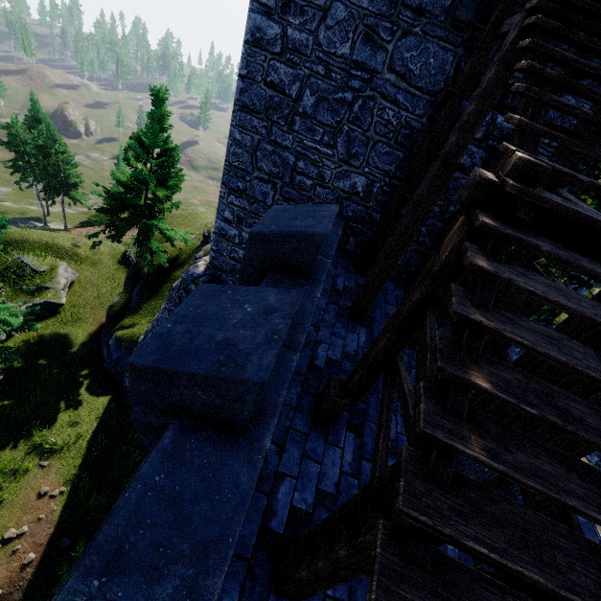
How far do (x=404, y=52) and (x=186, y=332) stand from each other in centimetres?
679

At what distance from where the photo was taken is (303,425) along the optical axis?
4509 mm

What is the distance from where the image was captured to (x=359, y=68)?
6.38 meters

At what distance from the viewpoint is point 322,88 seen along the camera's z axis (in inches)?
267

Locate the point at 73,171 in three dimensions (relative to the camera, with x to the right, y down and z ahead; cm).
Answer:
(-2715, -1546, 3640)

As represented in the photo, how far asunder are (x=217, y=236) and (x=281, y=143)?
3.65 metres

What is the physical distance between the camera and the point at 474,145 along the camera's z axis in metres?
6.46

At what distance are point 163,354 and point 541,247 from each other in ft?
10.3

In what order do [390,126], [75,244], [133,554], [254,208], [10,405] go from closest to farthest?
1. [133,554]
2. [390,126]
3. [254,208]
4. [10,405]
5. [75,244]

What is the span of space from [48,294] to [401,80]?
19.9 m

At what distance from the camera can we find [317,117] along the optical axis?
7.11 m

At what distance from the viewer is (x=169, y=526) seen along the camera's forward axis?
238cm

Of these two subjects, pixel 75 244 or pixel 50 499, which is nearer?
pixel 50 499

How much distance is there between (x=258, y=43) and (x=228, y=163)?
2760 millimetres

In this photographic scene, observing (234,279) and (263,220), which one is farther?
(234,279)

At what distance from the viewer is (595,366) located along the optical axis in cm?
194

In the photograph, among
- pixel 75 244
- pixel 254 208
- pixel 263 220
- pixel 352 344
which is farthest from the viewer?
pixel 75 244

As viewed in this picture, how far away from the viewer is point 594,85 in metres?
5.47

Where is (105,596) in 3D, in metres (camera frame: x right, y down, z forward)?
(-1.28, 1.95, 2.02)

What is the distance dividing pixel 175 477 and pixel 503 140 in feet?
26.1

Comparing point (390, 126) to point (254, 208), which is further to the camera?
point (254, 208)

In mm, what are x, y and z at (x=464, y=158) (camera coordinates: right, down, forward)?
(3546, -3075, 6648)

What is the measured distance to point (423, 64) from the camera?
19.8 feet
